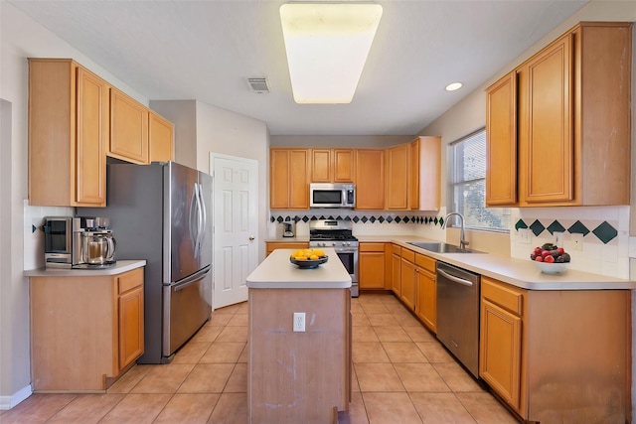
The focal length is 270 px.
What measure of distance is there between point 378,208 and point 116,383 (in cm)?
385

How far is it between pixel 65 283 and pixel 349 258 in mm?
3189

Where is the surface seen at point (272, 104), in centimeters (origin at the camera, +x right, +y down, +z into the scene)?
(-58, -137, 341)

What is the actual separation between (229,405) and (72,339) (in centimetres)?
124

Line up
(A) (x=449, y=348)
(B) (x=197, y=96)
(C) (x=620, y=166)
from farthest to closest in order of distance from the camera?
1. (B) (x=197, y=96)
2. (A) (x=449, y=348)
3. (C) (x=620, y=166)

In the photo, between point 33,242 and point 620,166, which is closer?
point 620,166

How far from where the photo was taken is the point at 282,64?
2.47 m

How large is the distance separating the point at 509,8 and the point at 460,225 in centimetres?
236

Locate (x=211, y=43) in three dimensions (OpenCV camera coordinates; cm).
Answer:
(-87, -137, 217)

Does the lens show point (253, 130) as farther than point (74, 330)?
Yes

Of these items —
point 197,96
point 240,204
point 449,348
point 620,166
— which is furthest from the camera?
point 240,204

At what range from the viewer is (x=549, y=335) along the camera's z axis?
62.3 inches

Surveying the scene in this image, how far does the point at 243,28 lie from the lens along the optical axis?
78.7 inches

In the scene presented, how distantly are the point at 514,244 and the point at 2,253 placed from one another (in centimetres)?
392

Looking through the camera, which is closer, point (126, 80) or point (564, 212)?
point (564, 212)

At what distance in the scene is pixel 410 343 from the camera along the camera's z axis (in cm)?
269

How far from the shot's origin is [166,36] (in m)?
2.09

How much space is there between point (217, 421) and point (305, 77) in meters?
2.52

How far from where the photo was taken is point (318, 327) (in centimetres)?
160

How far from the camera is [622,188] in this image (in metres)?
1.60

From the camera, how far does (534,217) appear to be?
222 centimetres

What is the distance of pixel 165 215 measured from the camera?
7.71 ft

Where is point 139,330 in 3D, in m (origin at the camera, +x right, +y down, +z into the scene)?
(-1.50, 1.00, 2.26)
